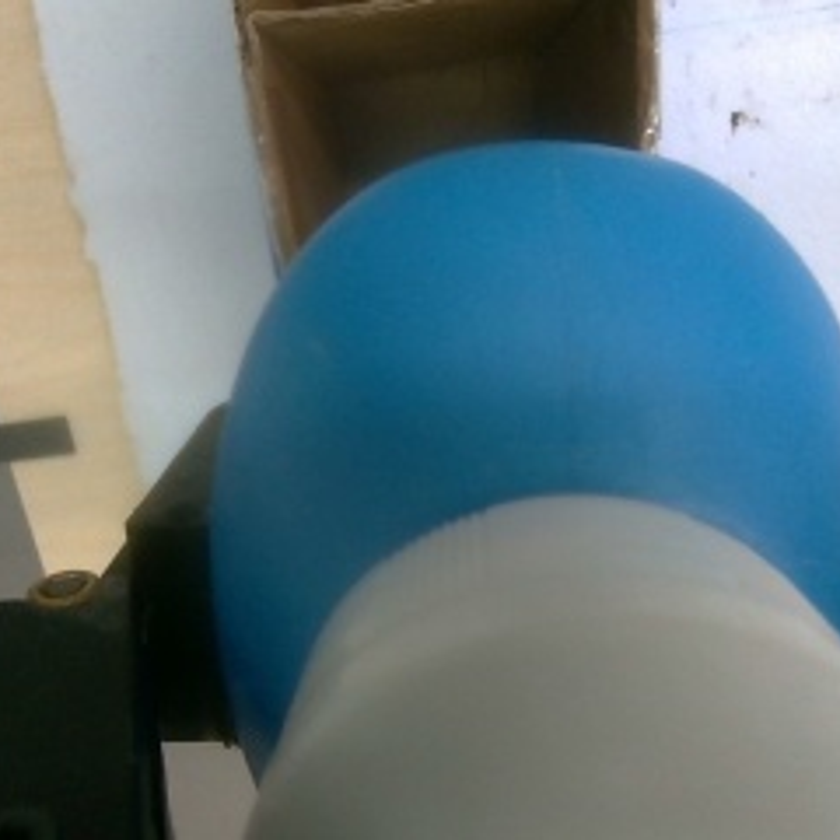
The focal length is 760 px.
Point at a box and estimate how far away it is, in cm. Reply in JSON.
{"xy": [484, 68], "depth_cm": 32.8}
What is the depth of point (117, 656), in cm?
7.4
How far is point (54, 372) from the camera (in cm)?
39.6
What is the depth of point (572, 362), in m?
0.078
